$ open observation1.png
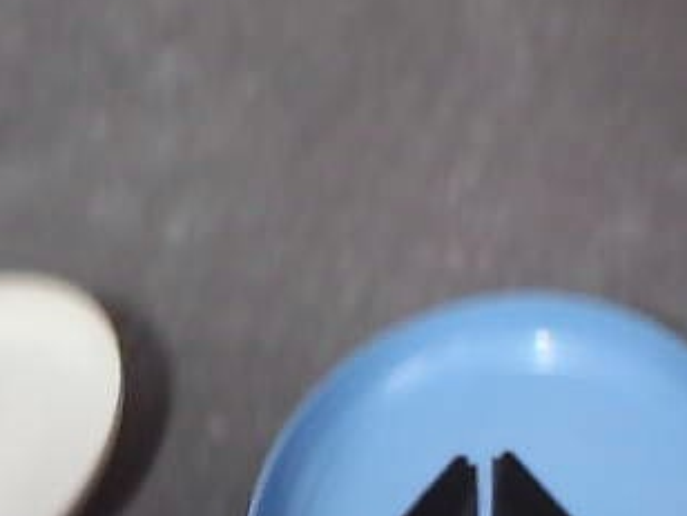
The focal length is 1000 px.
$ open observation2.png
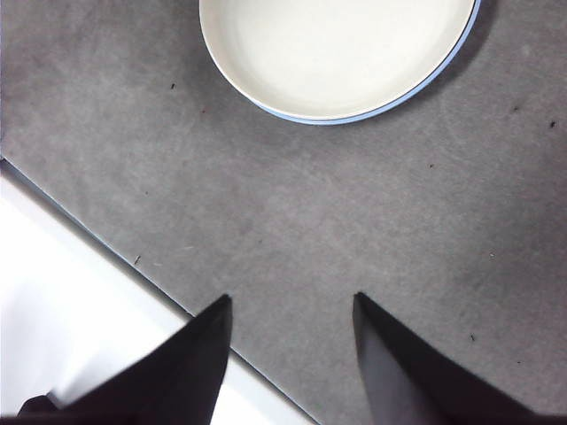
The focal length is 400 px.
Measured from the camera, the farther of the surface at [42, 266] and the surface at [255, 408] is the surface at [42, 266].
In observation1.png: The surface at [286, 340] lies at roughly 50 cm from the camera.
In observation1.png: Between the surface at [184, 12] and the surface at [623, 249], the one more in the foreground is the surface at [623, 249].
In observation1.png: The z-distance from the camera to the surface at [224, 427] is 48 cm.
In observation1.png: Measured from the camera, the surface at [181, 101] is 67 cm away.
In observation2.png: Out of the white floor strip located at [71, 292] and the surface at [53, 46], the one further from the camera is the surface at [53, 46].
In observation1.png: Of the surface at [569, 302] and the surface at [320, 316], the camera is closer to the surface at [569, 302].
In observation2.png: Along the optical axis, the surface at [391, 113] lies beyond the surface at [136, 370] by 22 cm.
